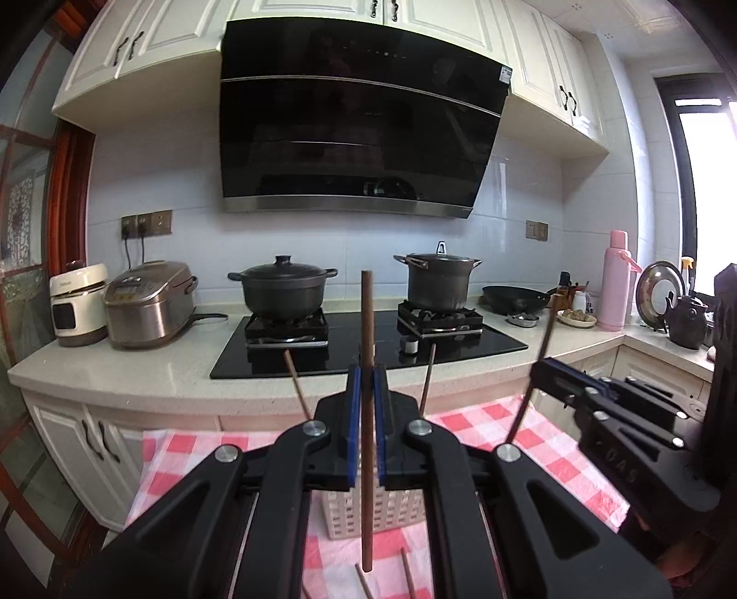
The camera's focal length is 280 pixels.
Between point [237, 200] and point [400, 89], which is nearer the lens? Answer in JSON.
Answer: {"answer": "point [400, 89]"}
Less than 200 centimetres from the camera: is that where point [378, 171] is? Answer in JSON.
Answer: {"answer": true}
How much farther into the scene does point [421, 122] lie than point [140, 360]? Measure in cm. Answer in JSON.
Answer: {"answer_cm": 21.9}
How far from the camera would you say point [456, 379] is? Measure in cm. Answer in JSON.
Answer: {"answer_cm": 55.7}
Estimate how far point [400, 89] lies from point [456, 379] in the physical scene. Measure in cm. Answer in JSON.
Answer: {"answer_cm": 80.9}
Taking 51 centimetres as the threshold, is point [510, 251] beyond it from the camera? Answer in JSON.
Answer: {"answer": true}
